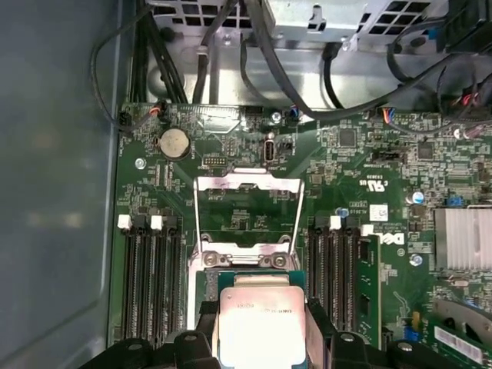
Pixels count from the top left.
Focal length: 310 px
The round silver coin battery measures 2.2 cm across.
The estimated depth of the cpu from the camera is 14.7 cm.
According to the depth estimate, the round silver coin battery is 20.9 cm from the camera.
